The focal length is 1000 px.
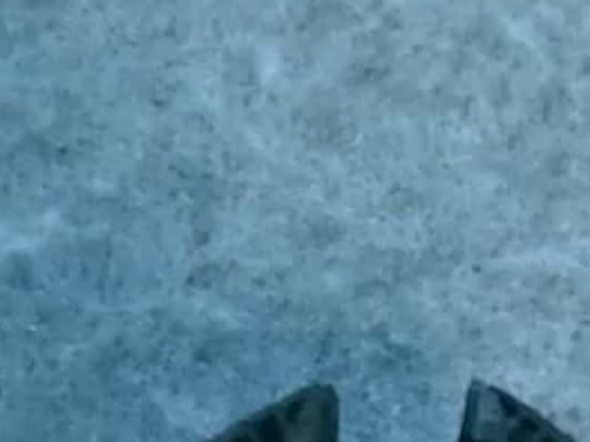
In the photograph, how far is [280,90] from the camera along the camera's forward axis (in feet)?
0.51

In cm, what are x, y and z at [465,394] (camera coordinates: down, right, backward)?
(2.5, 2.4, -14.2)

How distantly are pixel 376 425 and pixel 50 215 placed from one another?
0.191 ft

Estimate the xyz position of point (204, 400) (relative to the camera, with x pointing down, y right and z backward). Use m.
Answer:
(0.026, -0.013, -0.149)

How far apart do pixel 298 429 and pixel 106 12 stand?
77 millimetres

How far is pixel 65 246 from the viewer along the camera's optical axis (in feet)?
0.51

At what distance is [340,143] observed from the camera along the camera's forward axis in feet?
0.50

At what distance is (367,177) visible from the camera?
15.0 centimetres

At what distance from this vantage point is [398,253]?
14.8 centimetres

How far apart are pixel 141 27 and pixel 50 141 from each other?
0.073ft

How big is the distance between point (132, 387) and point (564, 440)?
6.7 centimetres

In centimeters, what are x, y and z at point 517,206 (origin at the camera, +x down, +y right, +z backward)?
(-0.2, 3.3, -14.6)

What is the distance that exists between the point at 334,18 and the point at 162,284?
4.8cm

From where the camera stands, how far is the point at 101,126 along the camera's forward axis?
0.16 metres

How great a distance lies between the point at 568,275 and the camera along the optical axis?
14.4 cm

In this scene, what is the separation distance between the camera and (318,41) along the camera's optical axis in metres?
0.15

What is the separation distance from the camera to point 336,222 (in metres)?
0.15
